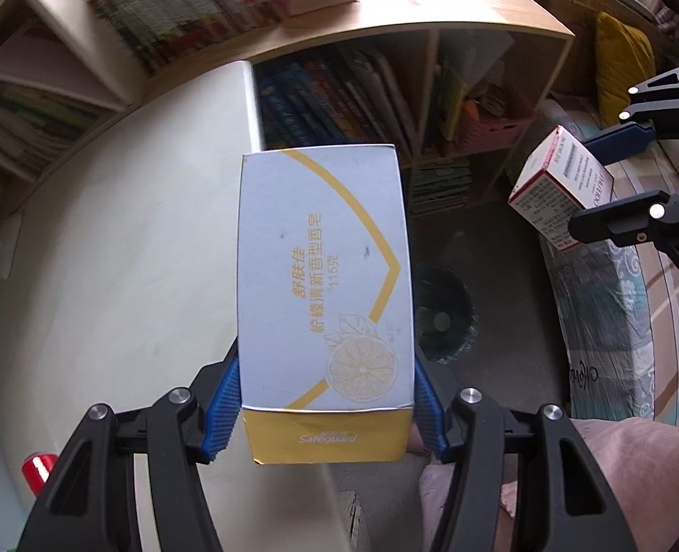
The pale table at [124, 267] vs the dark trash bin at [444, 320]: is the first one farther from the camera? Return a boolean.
false

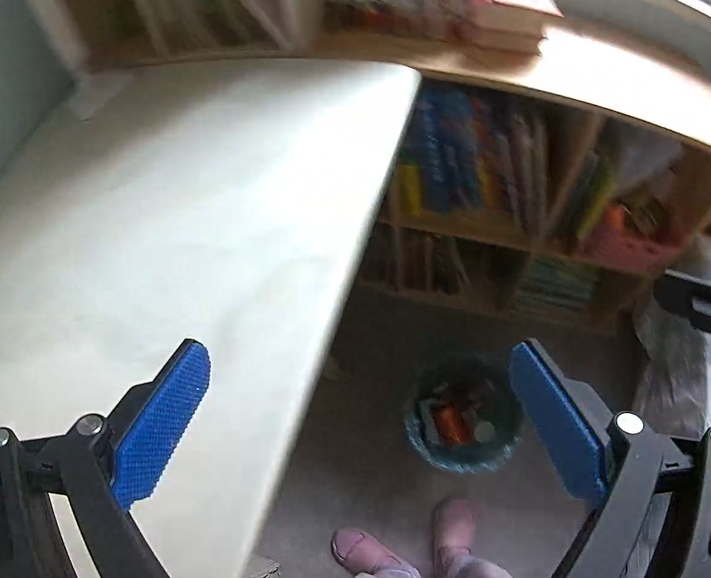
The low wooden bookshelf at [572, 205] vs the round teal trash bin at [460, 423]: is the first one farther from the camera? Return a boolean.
false

